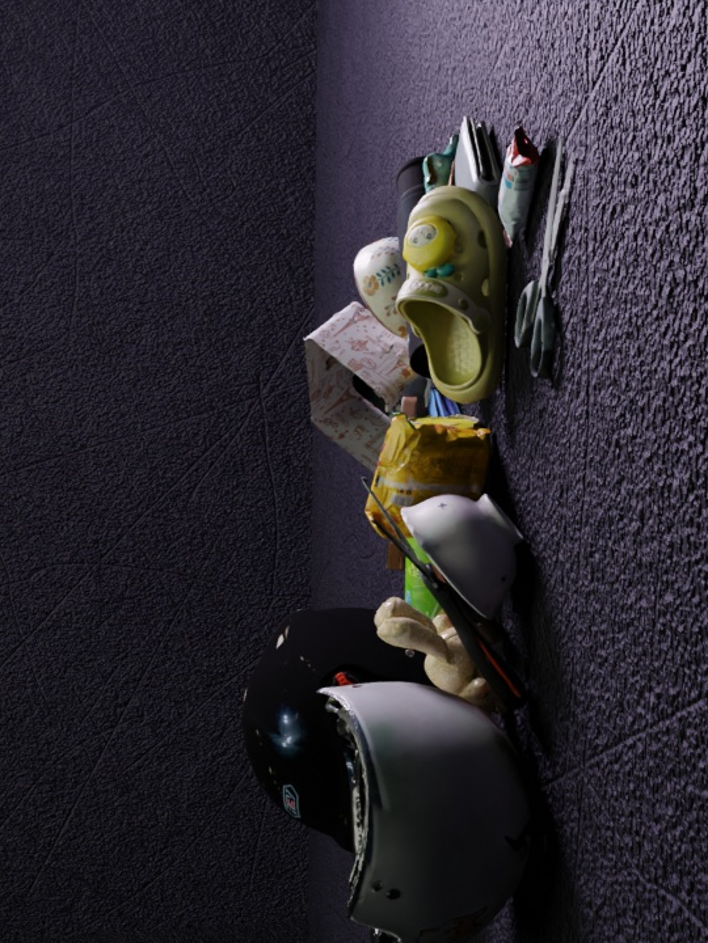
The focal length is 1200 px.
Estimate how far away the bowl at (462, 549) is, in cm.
99.5
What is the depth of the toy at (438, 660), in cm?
103.2
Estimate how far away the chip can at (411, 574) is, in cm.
116.9
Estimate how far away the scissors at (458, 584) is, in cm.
99.0
